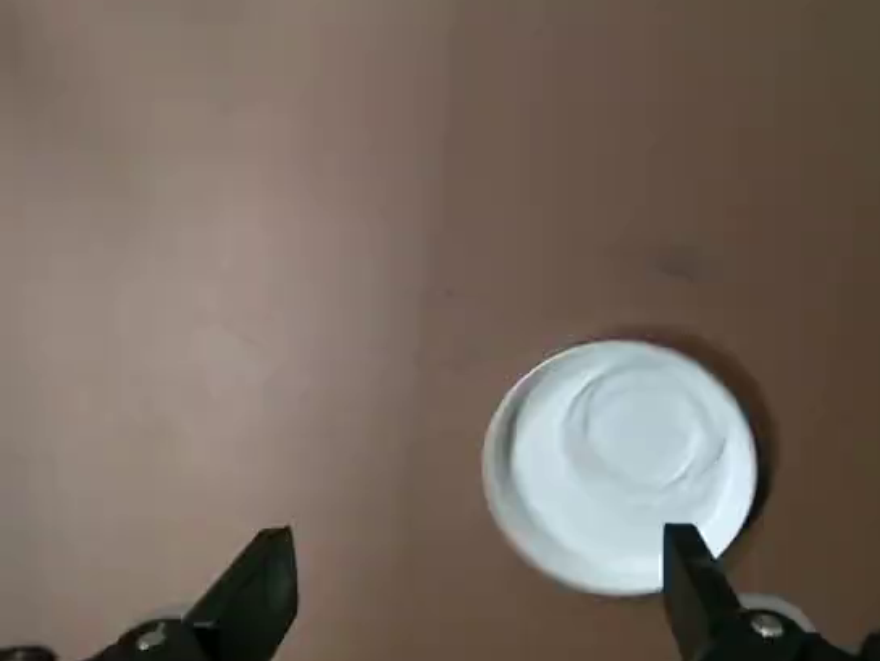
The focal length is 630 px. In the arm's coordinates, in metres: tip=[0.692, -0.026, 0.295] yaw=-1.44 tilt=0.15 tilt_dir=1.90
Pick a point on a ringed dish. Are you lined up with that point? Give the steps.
Ringed dish: at (622, 463)
Going straight down, the gripper lands at: (569, 329)
Gap right in the picture ≈ 0.039 m
Gap up in the picture ≈ -0.097 m
Picture right, in the arm's axes = (cos(yaw), sin(yaw)) = (cos(-1.44), sin(-1.44)) = (0.130, -0.991)
Picture up, in the arm's axes = (-sin(yaw), cos(yaw)) = (0.991, 0.130)
Move = gap right × picture right + gap up × picture up = 0.039 × (0.130, -0.991) + (-0.097) × (0.991, 0.130) = (-0.091, -0.051) m
Target = tip + move = (0.692, -0.026) + (-0.091, -0.051) = (0.601, -0.077) m
Length of the move = √((-0.091)² + (-0.051)²) = 0.104 m
Lined up (within 0.02 m)? 0.104 ≥ 0.02, so no
